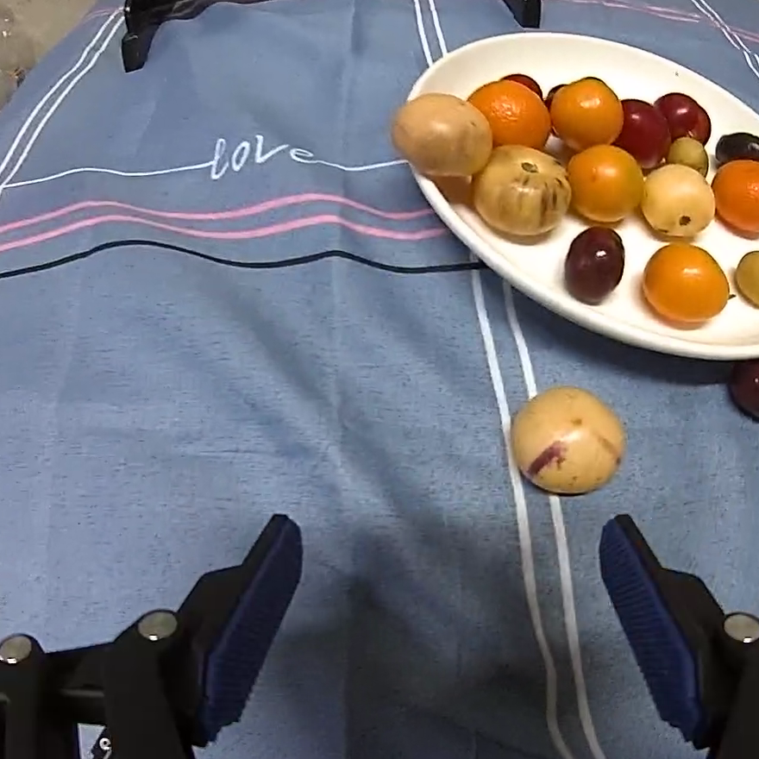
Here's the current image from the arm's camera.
If the gripper ignored the item closer to the image's bottom edge, which of the dark purple fruit near <594, 262> or the tan round fruit near <566, 437> would it pick?
[1] the tan round fruit
[2] the dark purple fruit
2
In a coordinate system for this image where y increases upward, would the dark purple fruit near <594, 262> get a lower y value than the tan round fruit near <566, 437>?
[1] yes
[2] no
2
Is a small leftward camera yaw a good way to centre the tan round fruit near <566, 437>?
[1] yes
[2] no
2
